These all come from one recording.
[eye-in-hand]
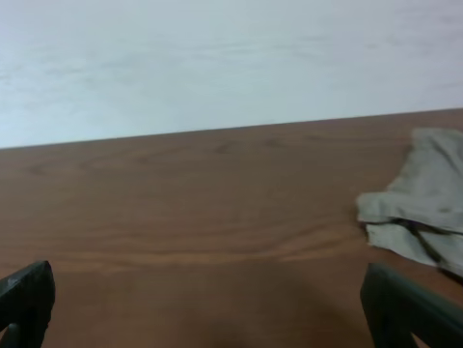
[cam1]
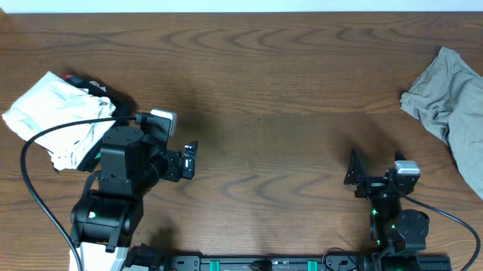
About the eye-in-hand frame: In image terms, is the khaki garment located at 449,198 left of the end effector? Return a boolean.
False
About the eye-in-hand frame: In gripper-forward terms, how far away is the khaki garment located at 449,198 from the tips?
185mm.
